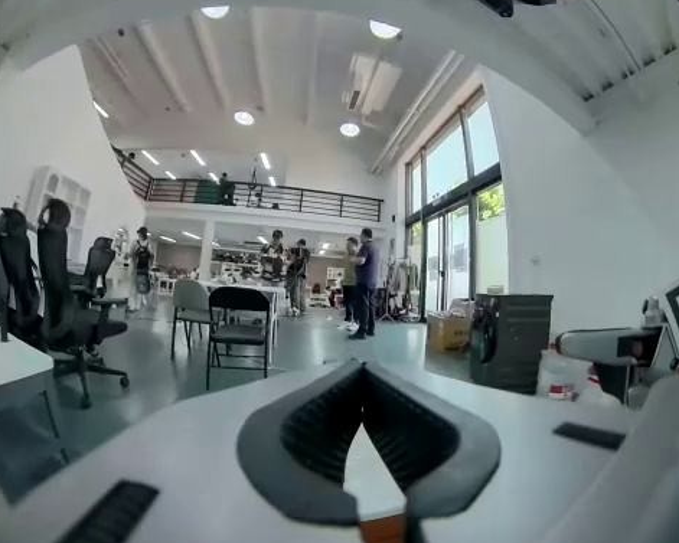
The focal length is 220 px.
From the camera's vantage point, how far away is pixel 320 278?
23.800 feet

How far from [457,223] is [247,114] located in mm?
5243

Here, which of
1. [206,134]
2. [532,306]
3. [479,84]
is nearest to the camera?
[532,306]

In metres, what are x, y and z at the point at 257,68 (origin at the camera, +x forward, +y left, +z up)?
(3.727, 1.998, 4.589)

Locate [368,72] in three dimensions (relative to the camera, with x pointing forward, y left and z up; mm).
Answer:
(3356, -491, 3952)

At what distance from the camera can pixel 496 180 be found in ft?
8.444

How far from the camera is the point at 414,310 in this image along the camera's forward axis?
4.638 m

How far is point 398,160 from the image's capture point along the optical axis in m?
5.445

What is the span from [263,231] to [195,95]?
439.8cm

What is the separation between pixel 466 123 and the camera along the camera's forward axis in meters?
3.096

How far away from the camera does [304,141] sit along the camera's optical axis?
5.899 meters

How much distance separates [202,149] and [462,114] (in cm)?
673.3

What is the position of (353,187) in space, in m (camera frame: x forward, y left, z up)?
(6.203, -0.405, 2.489)

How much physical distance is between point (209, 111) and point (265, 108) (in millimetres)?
1867

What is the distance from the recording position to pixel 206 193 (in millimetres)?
5541

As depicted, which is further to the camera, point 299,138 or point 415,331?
point 299,138

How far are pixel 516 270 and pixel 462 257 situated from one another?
54.77 inches

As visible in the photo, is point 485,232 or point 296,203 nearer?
point 485,232

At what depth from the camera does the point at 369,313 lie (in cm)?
323.5

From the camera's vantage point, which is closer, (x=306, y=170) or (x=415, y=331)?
(x=415, y=331)

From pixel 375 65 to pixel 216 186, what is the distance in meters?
5.022

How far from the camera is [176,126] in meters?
5.022

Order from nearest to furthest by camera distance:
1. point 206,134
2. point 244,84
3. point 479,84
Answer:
point 479,84 → point 244,84 → point 206,134
